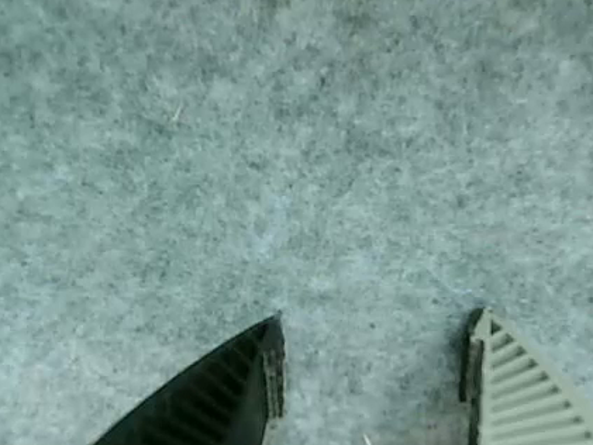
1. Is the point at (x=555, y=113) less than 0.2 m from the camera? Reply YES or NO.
YES.
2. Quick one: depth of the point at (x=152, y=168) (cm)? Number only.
14.7
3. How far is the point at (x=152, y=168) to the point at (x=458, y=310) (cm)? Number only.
7.9
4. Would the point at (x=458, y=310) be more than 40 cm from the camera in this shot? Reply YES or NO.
NO.
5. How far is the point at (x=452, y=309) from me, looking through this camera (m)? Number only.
0.149
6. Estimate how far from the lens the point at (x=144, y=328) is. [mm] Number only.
155
